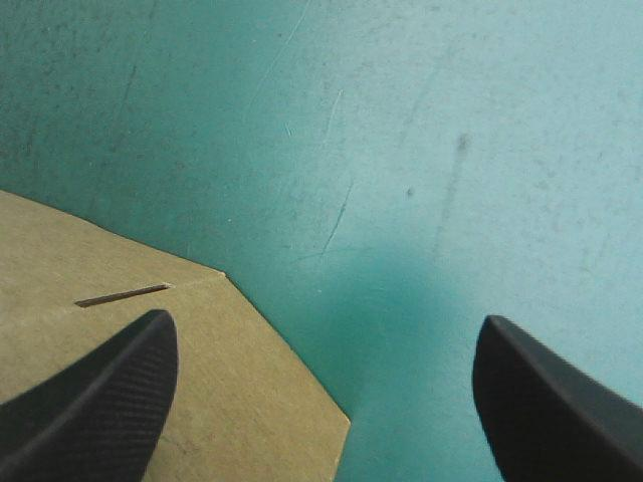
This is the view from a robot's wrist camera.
How far off is the surface at <217, 248> from the surface at <35, 396>? I need it in millimetres. -> 197 mm
How far off is the surface at <414, 31> from the surface at <561, 124>? I need it in millimetres. -> 91 mm
How far off is the surface at <22, 172> from the surface at <389, 155>? I need it in millimetres. -> 214 mm
I need to know which is nearer the camera, the surface at <217, 248> or the surface at <35, 396>. -> the surface at <35, 396>
Along the viewing direction, how far away is the surface at <561, 124>? I need it in millimetres. -> 258 mm
Depth reading at the surface at <389, 155>? I need it in millimetres. -> 269 mm
